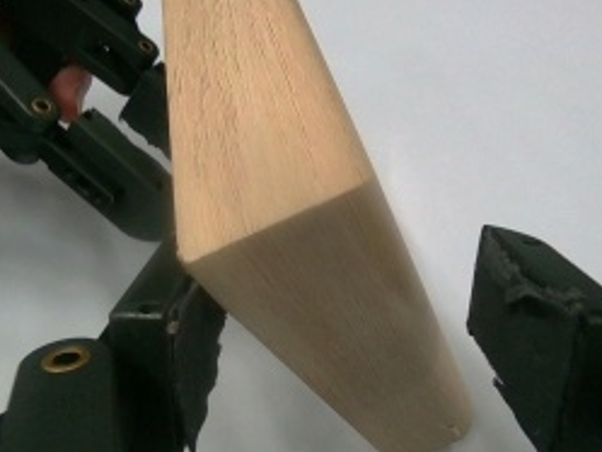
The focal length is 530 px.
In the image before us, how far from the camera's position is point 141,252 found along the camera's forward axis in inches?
8.49

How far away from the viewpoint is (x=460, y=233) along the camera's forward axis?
22.6 cm

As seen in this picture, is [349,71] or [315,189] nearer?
[315,189]

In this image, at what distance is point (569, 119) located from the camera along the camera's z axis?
0.920 feet

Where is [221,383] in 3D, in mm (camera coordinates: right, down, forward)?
(-27, 54, 177)

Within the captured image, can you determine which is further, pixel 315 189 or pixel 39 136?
pixel 39 136

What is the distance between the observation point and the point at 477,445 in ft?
0.539

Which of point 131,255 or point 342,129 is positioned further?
point 131,255

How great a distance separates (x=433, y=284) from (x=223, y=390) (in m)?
0.091

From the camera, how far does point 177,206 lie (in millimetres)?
83

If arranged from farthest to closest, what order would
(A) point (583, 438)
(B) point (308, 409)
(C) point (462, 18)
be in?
1. (C) point (462, 18)
2. (B) point (308, 409)
3. (A) point (583, 438)

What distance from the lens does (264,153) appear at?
8.3cm

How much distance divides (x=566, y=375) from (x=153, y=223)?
0.114 metres

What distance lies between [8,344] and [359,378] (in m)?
0.141

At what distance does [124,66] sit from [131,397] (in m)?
0.138

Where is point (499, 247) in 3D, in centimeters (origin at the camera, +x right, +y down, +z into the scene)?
(3.5, 0.4, 9.2)

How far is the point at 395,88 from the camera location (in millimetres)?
301

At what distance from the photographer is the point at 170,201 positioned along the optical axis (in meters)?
0.148

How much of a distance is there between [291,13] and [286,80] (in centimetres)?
1.2

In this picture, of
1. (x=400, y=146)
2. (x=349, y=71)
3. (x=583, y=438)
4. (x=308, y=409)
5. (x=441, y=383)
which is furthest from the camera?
(x=349, y=71)

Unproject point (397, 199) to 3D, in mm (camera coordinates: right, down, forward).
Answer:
(44, -12, 240)

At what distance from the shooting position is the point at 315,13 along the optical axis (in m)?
0.363

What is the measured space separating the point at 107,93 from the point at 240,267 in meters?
0.250
